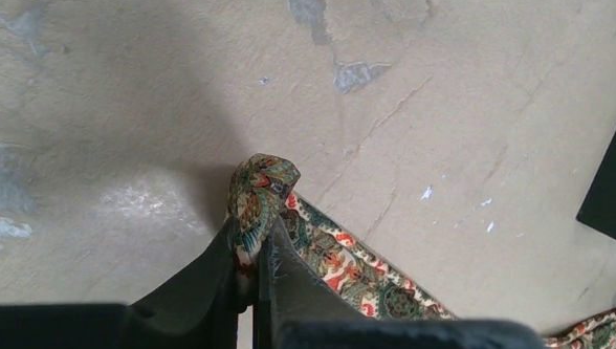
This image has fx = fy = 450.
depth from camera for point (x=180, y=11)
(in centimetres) 14.0
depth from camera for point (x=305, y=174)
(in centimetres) 19.4
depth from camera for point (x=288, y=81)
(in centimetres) 17.1
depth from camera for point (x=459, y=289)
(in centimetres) 29.8
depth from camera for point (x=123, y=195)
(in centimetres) 15.5
